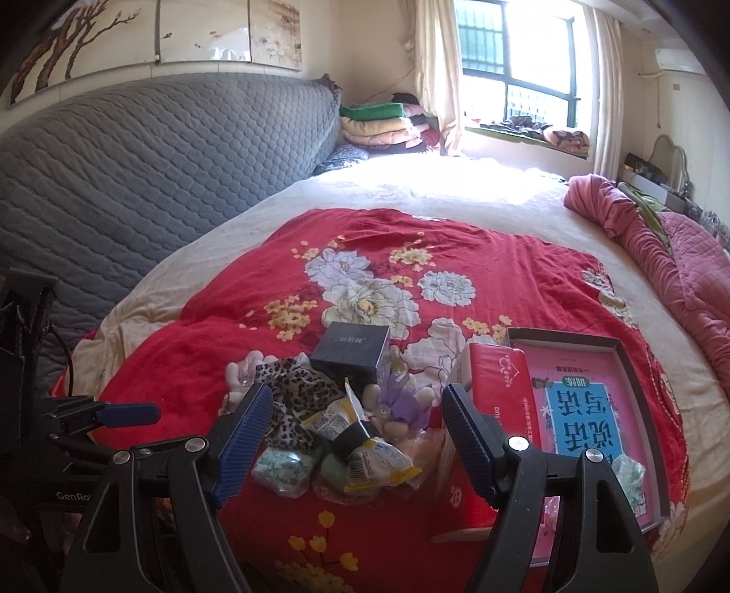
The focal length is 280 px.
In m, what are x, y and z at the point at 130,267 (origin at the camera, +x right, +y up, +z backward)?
(-0.564, 0.111, -0.518)

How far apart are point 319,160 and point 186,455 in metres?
1.567

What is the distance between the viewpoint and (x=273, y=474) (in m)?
0.218

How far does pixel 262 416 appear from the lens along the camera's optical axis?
101mm

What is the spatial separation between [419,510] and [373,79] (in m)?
3.042

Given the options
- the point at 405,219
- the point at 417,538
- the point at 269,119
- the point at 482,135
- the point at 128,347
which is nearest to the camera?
the point at 417,538

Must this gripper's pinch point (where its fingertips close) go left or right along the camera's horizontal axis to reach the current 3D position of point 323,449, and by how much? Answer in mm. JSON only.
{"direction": "left", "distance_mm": 36}

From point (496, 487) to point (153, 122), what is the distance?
3.090 ft

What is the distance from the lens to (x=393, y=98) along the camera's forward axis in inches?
82.85

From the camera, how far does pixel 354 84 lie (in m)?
2.097

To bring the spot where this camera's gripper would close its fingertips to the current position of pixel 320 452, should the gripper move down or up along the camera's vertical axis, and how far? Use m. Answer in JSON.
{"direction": "down", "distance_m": 0.099}

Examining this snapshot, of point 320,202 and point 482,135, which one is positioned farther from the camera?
point 482,135

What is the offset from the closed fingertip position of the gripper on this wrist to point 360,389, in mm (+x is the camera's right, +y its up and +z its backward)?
(-1, -45, -162)

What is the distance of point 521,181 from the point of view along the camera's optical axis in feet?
3.931

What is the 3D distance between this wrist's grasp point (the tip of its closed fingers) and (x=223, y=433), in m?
0.068

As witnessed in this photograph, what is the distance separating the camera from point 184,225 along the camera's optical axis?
67.1cm

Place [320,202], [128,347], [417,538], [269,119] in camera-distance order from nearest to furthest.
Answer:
[417,538]
[128,347]
[320,202]
[269,119]

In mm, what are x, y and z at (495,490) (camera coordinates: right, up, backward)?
(38, -50, -61)

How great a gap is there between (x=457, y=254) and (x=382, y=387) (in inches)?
15.97

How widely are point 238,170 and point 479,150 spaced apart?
243.9 cm

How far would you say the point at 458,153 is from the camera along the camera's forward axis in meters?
2.205

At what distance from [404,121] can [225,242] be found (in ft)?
5.187

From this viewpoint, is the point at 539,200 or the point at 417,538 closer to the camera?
the point at 417,538

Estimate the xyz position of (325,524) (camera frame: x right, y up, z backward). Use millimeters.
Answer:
(-31, -195, -204)

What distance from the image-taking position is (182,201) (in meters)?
0.649

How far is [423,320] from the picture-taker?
1.353 ft

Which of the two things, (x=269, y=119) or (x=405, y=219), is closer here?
(x=405, y=219)
